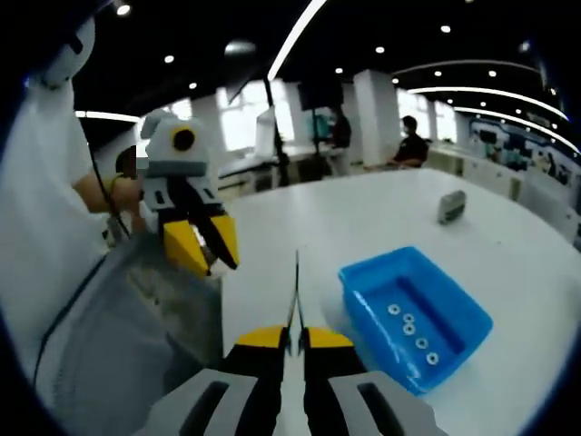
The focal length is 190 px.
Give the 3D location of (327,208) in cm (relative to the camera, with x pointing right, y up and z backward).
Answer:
(9.4, 6.6, -51.8)

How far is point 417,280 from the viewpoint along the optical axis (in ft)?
0.722

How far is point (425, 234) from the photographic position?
34.0 cm

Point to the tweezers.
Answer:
(297,291)

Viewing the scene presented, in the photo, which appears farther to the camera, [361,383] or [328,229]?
[328,229]

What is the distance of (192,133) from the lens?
0.514 ft

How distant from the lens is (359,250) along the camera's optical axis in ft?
1.097

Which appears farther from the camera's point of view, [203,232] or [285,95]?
[285,95]

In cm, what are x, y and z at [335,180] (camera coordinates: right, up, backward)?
(17.8, 22.0, -77.6)

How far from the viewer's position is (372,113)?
2928 mm

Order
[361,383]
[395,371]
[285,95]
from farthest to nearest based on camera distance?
1. [285,95]
2. [395,371]
3. [361,383]

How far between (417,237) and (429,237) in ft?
0.101

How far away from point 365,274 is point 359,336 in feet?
0.256

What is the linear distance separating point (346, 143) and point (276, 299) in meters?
2.332

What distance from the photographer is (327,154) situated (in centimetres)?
201.5

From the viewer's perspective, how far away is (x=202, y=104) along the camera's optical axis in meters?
2.947

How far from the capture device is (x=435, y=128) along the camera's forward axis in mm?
3729

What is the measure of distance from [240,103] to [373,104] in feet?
8.538
